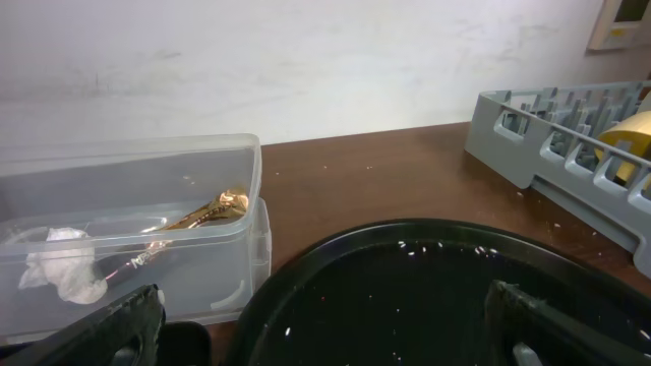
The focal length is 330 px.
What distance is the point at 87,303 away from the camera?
257 millimetres

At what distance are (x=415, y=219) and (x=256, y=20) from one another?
40.1 cm

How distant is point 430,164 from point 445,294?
0.29 m

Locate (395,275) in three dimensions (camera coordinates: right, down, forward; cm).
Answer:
(7.0, 9.3, 33.5)

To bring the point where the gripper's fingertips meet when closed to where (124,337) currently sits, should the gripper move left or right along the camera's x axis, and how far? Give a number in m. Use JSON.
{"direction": "left", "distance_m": 0.047}

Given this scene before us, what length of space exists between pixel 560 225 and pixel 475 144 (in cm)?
20.7

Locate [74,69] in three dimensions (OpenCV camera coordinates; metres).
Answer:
(-0.379, -0.173, 0.493)

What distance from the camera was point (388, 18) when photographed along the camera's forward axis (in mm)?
590

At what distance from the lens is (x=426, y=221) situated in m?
0.39

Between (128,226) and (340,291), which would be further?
(128,226)

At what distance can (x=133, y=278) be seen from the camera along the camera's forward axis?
0.25 meters

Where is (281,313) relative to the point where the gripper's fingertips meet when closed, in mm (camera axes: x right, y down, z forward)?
(-38, 80, 194)

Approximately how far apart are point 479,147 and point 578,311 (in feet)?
1.08

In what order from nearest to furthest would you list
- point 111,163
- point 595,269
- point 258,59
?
1. point 595,269
2. point 111,163
3. point 258,59

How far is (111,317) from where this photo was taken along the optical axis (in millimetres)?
73

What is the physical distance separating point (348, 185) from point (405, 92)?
0.920 feet

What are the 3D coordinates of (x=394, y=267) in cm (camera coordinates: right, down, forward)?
(7.1, 8.7, 34.3)

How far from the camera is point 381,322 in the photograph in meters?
0.29

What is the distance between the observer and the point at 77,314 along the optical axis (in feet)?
0.86

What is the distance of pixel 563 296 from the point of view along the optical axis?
0.31 meters

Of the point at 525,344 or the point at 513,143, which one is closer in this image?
the point at 525,344

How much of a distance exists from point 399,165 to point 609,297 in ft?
1.06

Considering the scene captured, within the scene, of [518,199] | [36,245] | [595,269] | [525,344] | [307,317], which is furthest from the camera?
[518,199]

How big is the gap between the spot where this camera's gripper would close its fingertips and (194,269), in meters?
0.19

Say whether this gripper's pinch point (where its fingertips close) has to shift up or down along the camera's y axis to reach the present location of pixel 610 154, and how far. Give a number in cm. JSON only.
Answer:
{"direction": "up", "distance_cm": 6.7}

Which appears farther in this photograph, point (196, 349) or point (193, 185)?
point (193, 185)

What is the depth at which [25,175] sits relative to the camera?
382 millimetres
